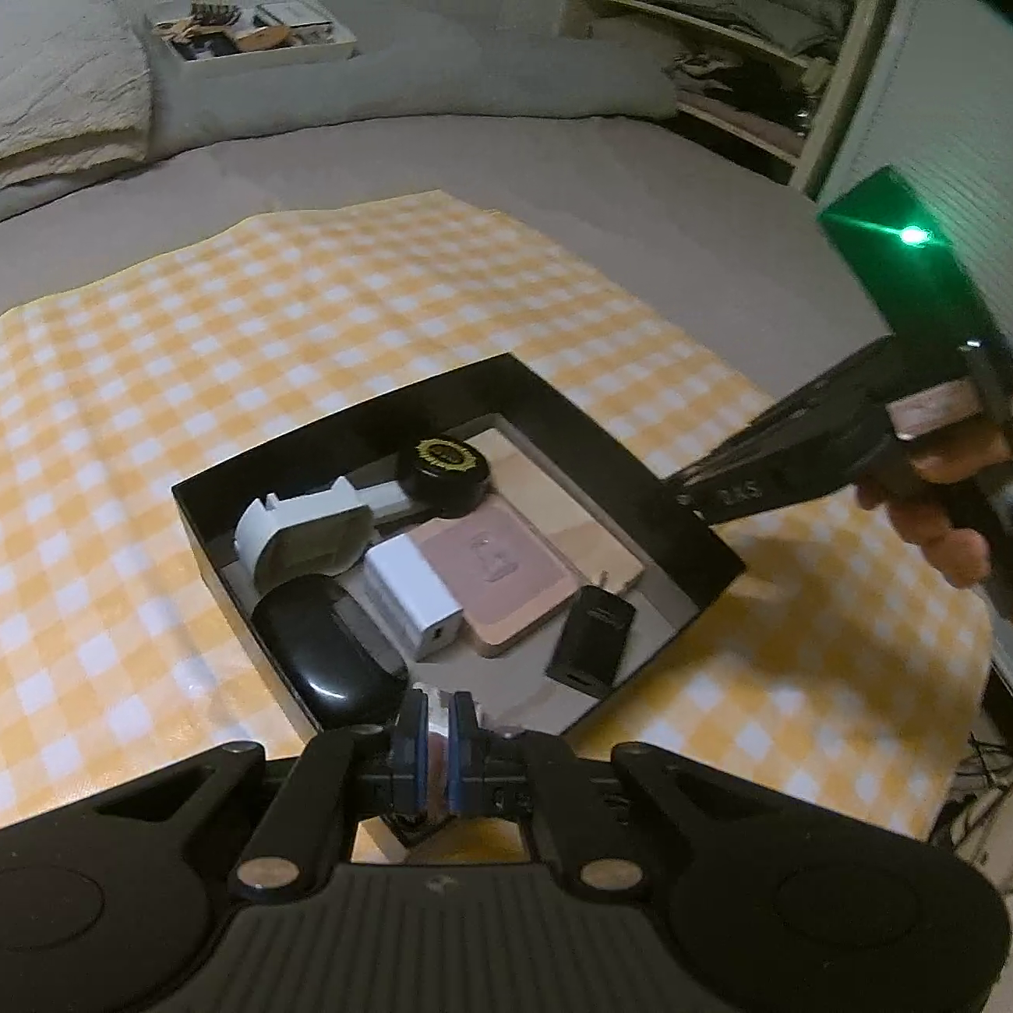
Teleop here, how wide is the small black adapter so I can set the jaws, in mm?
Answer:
32 mm
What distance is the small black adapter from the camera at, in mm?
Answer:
257 mm
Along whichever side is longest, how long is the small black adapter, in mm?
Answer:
48 mm
